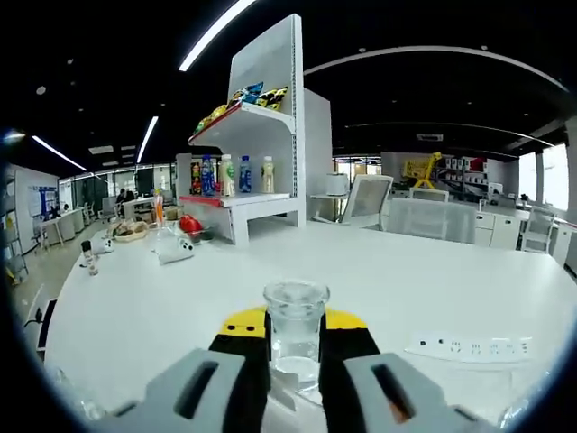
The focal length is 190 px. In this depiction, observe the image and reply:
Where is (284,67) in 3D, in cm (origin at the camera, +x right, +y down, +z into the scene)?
(-6.2, -80.9, 78.7)

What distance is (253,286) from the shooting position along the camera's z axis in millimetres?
412

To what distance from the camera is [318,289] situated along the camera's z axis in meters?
0.11

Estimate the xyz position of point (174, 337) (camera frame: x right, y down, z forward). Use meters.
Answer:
(-0.202, 0.200, 0.220)

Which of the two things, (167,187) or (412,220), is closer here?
(412,220)

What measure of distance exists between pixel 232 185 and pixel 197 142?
0.59 meters

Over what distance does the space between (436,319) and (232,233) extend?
67.3 cm

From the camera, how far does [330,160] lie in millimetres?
3241

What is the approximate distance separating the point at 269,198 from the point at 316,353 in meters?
0.71

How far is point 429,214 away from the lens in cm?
72.0

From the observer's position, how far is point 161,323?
0.24 metres

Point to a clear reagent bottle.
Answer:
(295,330)

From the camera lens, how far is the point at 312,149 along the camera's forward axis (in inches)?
112.51

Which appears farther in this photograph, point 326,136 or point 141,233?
point 326,136

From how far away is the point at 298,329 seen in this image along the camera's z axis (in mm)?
93

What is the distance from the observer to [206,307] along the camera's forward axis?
0.32 meters

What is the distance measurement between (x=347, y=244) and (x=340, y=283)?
27.9cm

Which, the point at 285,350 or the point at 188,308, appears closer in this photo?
the point at 285,350
